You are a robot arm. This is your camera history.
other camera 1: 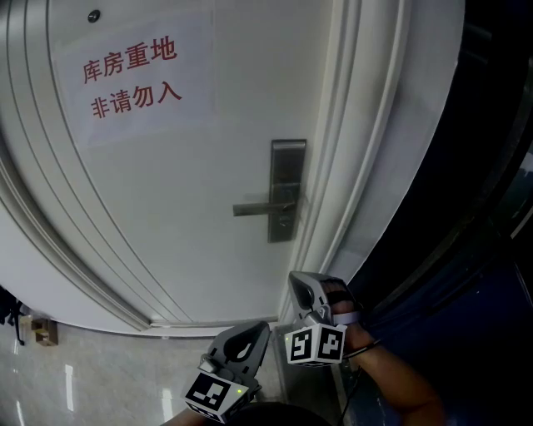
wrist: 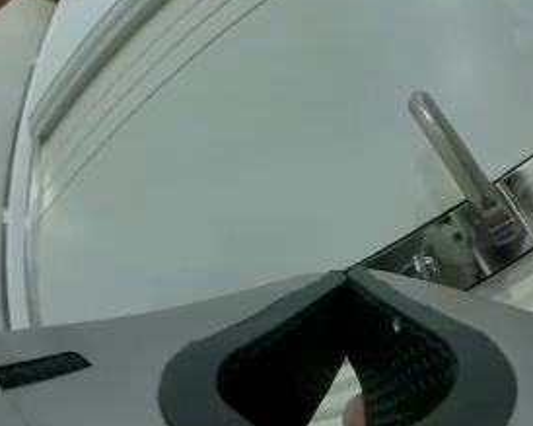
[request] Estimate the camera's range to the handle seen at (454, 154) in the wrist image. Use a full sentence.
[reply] The depth of the handle seen at (454, 154) in the wrist image is 18.7 cm.
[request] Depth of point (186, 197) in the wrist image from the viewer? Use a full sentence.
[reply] The camera sees point (186, 197) in the wrist image at a depth of 42.7 cm.
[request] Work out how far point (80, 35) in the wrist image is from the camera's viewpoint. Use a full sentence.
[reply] From where the picture was taken, point (80, 35) in the wrist image is about 74.0 cm away.
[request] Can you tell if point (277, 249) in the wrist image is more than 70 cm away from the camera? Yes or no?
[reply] No.
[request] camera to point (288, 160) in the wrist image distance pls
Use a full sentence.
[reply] The scene depth at point (288, 160) in the wrist image is 33.5 cm.
